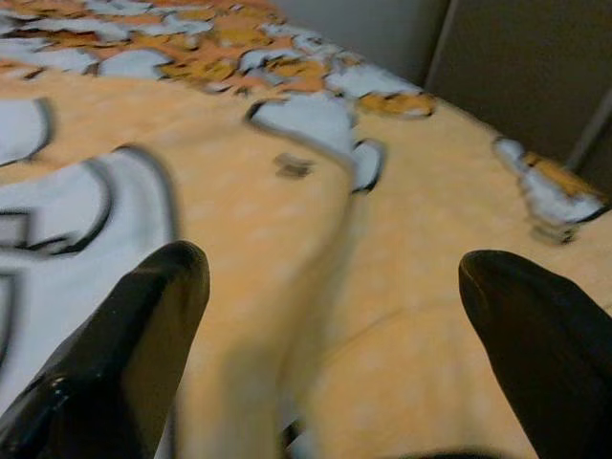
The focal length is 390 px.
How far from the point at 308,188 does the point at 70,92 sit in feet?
1.01

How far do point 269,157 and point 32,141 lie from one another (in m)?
0.20

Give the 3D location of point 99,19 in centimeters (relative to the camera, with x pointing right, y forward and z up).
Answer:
(-41.1, 76.9, 41.4)

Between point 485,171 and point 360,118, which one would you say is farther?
point 360,118

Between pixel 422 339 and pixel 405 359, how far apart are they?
0.02 meters

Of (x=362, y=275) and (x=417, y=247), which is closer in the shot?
(x=362, y=275)

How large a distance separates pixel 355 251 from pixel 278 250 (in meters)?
0.08

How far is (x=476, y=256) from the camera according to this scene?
96 millimetres

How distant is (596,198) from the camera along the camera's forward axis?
39.4 cm

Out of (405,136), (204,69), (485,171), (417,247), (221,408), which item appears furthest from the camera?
(204,69)

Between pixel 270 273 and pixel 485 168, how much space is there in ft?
1.03

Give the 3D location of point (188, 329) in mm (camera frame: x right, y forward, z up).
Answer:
(-27, 91, -24)

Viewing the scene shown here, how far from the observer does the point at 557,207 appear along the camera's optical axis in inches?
14.48

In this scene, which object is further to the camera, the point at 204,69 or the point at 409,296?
the point at 204,69

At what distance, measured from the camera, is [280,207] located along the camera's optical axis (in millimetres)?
229

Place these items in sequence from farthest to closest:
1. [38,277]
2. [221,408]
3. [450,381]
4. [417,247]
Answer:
[417,247], [450,381], [38,277], [221,408]

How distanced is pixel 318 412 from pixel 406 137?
0.35m

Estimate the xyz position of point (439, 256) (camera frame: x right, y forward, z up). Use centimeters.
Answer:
(9.8, 28.3, -2.2)

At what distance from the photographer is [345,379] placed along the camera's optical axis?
200 mm

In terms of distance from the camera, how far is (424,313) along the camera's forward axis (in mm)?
242

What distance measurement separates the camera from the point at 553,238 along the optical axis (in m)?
0.33

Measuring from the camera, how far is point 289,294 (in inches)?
7.20

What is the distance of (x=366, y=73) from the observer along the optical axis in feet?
2.24
